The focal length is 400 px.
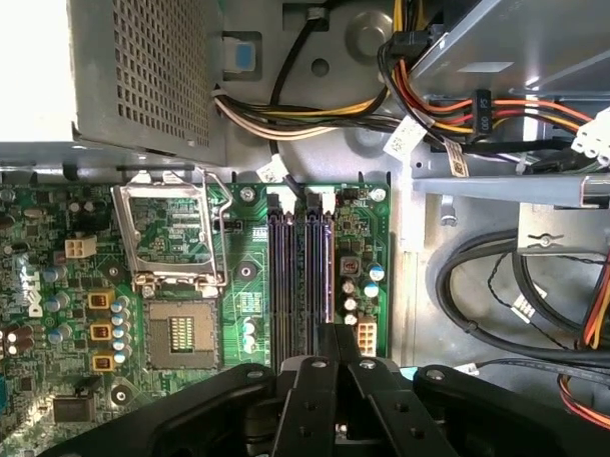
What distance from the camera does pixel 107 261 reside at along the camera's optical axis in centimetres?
22.3

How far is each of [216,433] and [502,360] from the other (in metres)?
0.191

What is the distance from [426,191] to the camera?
0.649 feet

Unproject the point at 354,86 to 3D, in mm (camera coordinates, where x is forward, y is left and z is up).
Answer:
(223, -28, 80)

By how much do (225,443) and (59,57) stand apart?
96 millimetres

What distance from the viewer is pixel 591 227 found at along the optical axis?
0.180 meters

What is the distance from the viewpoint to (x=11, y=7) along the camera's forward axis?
0.237 ft

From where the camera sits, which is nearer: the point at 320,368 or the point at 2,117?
the point at 2,117

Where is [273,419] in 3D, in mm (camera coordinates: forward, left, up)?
(109, 9, -53)

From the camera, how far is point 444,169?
0.733 feet

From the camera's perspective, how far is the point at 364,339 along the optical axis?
219 millimetres

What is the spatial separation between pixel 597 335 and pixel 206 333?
0.202 meters

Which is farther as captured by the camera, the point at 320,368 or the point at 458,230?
the point at 458,230

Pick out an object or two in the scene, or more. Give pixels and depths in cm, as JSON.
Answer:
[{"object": "empty silver processor socket", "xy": [171, 235], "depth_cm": 22.2}]

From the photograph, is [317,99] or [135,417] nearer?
[135,417]

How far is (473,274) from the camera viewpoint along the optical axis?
0.796ft

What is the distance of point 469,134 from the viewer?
196 mm

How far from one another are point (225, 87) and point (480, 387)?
7.55 inches
